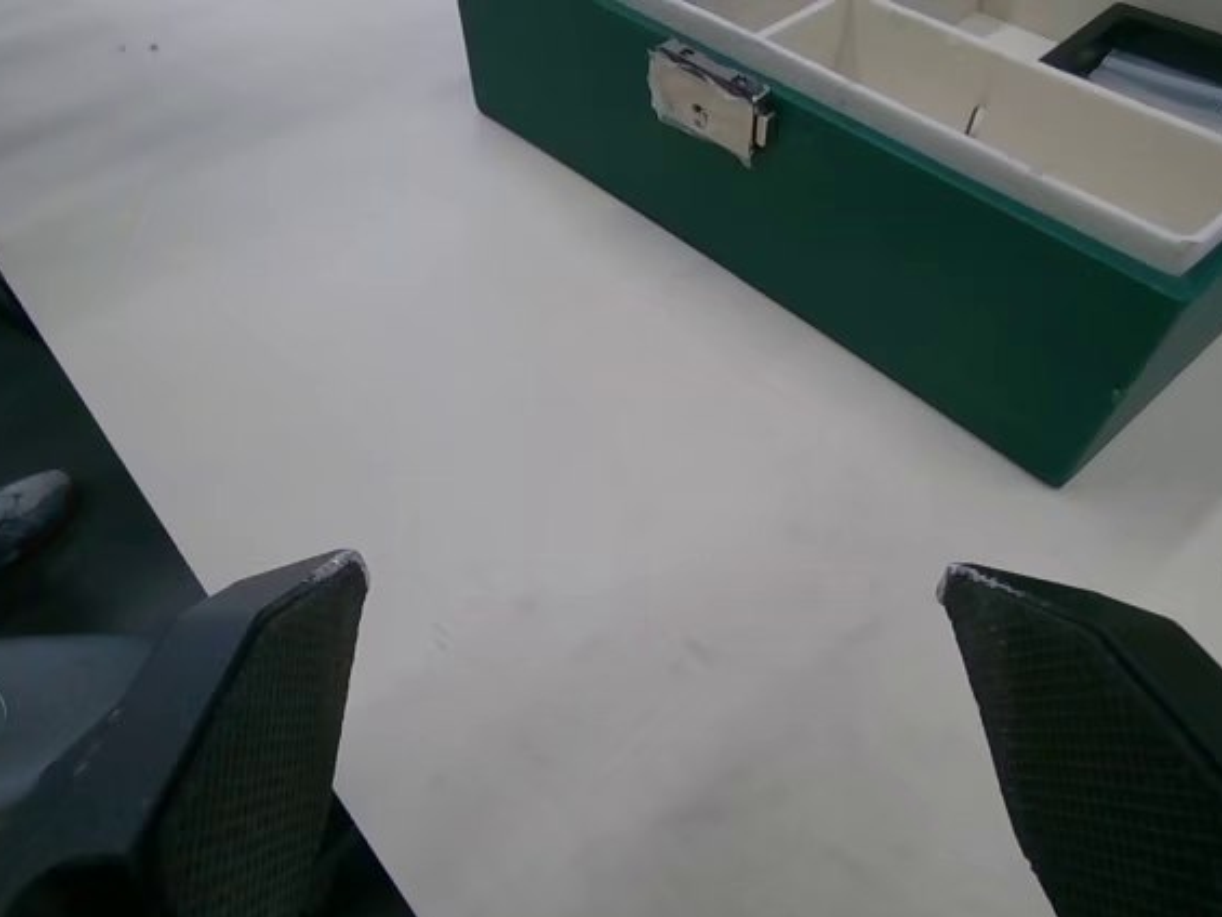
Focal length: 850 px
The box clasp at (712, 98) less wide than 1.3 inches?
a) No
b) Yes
b) Yes
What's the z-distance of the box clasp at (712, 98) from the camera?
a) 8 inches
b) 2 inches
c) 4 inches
a) 8 inches
